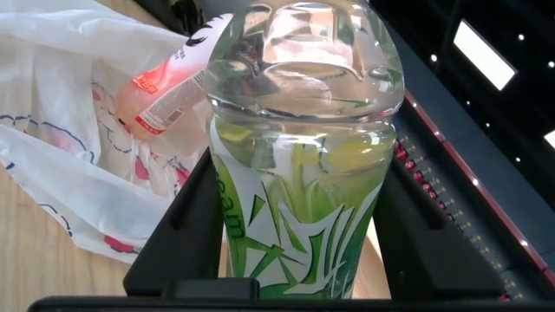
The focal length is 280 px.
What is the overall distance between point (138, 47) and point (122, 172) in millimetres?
141

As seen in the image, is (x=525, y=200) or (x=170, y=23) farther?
(x=525, y=200)

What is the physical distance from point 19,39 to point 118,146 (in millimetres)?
117

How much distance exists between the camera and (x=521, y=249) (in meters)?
1.526

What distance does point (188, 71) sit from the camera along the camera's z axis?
29.3 cm

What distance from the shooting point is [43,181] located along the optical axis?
180 mm

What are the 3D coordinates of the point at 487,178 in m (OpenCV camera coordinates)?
(1.320, 0.137, 1.756)

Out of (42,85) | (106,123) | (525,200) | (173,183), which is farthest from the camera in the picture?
(525,200)

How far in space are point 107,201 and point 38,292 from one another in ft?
0.210

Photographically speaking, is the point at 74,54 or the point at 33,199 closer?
the point at 33,199

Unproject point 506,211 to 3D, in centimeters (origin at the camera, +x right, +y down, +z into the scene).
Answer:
(137.3, 32.6, 167.5)

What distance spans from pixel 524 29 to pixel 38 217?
3739mm

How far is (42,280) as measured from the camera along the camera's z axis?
0.577 feet

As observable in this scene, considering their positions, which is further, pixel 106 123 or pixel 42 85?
pixel 106 123

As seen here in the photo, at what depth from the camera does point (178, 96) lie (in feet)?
1.006

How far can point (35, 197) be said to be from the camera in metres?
0.179

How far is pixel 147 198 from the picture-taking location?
0.231 meters

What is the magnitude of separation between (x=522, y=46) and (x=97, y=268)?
377.6cm

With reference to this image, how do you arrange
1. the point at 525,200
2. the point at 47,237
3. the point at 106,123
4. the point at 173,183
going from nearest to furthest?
the point at 47,237, the point at 106,123, the point at 173,183, the point at 525,200

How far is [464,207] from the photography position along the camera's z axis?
67.67 inches

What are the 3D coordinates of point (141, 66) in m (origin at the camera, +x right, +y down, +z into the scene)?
(-0.154, -0.104, 0.327)

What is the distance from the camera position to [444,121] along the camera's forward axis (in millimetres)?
1953

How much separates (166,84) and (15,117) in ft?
0.427
